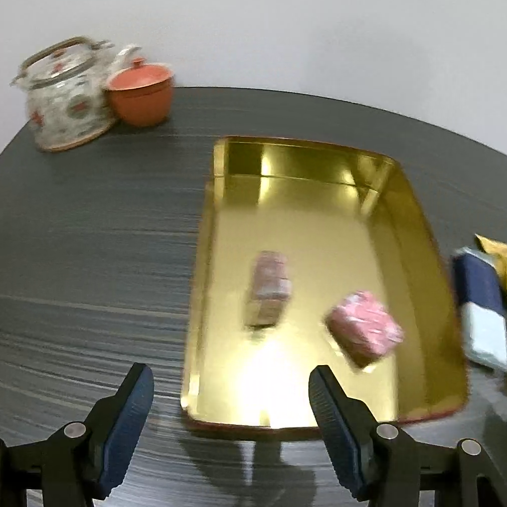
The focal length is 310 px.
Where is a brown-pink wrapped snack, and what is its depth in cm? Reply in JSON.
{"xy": [269, 285], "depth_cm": 17.9}
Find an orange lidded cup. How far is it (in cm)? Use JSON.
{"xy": [141, 92], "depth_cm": 28.8}
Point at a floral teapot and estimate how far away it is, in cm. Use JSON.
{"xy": [65, 95], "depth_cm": 27.2}
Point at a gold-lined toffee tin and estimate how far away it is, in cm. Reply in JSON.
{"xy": [419, 230], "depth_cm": 21.8}
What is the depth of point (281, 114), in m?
0.37
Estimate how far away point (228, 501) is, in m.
0.15
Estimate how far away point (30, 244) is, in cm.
25.0
